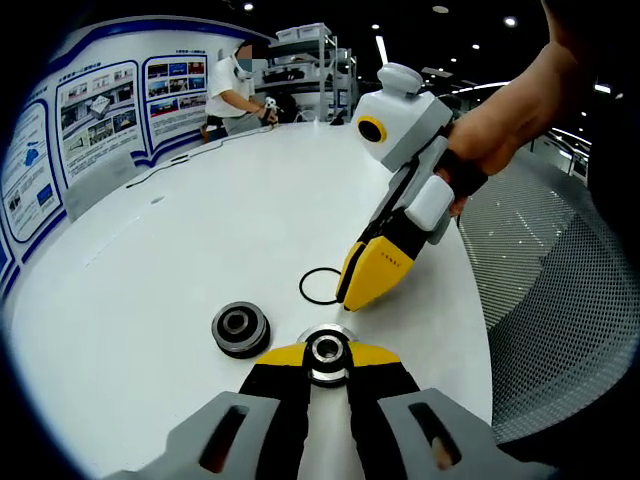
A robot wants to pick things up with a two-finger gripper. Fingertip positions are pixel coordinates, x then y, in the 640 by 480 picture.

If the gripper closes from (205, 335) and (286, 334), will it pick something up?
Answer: Yes

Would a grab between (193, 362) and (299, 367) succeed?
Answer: No

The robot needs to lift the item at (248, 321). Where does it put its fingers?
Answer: [[208, 353], [278, 312]]

